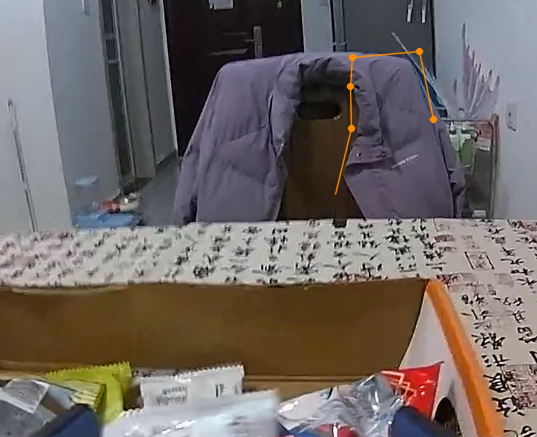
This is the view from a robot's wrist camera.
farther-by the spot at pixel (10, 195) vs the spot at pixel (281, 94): 1.60m
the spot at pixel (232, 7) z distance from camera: 4.46m
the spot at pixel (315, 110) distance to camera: 1.15m
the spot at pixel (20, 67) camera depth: 2.52m
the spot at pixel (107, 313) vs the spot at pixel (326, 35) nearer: the spot at pixel (107, 313)
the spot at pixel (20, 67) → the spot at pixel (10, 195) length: 0.70m
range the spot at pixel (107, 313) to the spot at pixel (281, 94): 0.87m
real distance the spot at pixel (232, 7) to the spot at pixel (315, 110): 3.70m
